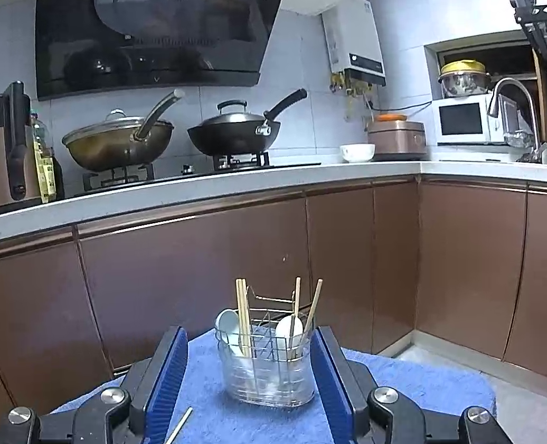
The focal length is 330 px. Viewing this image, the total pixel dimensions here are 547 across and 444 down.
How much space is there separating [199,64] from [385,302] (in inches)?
45.50

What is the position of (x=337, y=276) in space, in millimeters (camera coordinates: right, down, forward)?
(196, 164, 968)

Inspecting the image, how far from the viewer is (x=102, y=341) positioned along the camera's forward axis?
1.924 feet

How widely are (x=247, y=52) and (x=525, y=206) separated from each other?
1.18m

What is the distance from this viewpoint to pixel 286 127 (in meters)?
1.51

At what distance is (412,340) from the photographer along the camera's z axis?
1311 millimetres

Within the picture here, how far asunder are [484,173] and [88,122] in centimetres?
141.5

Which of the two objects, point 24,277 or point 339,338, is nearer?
point 24,277

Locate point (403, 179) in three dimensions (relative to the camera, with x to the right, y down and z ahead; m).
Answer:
(0.483, -0.164, 1.136)

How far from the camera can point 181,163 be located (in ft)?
4.05

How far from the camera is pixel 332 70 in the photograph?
1.61m

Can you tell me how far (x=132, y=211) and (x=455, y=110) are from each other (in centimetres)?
161.6

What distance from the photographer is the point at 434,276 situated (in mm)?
1197

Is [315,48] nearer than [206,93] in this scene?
No

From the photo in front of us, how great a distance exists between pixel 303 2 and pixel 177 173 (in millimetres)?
1071

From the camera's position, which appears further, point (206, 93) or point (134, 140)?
point (206, 93)

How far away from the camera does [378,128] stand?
5.261 feet

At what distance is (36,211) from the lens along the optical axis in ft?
1.61

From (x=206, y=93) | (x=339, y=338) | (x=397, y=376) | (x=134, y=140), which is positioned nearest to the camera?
(x=397, y=376)

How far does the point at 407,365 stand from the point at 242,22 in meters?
1.20

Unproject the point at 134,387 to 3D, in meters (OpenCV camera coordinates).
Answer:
(-0.040, 0.047, 0.079)

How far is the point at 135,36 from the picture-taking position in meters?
0.81

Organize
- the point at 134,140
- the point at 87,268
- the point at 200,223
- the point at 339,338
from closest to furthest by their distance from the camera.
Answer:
1. the point at 87,268
2. the point at 200,223
3. the point at 134,140
4. the point at 339,338
